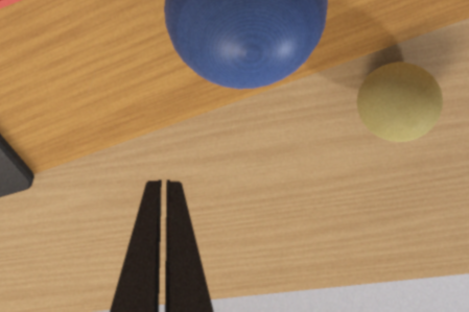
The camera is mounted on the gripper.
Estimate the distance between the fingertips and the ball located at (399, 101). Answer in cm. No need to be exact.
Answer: 18cm
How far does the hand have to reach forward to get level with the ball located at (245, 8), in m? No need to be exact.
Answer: 0.09m
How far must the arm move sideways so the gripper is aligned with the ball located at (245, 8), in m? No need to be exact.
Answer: 0.03m to the right
